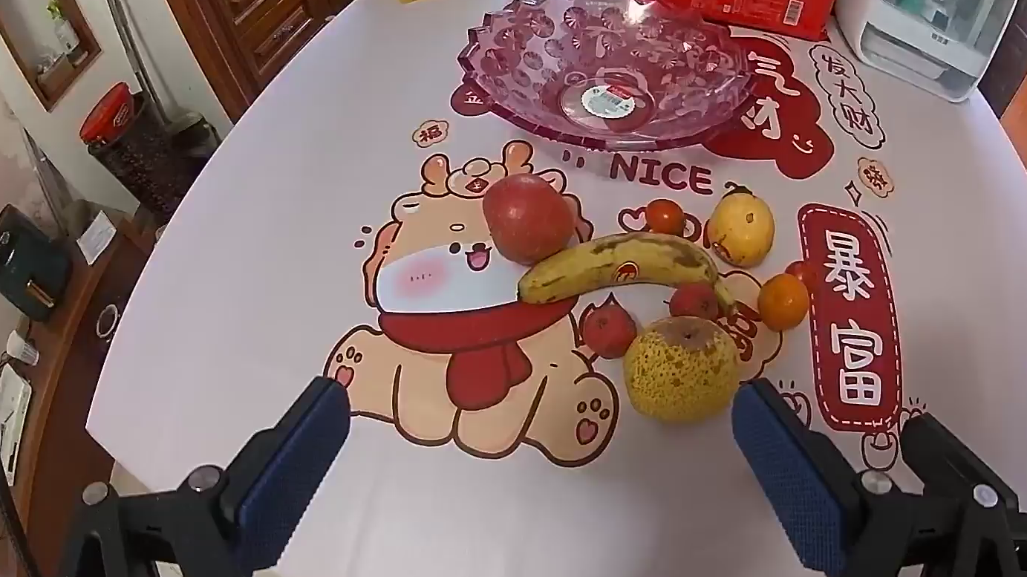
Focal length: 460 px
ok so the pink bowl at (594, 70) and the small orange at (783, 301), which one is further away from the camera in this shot The pink bowl.
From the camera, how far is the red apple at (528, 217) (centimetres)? About 30.0 centimetres.
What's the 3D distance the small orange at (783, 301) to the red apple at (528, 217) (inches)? About 7.4 inches.
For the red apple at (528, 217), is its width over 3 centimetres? Yes.
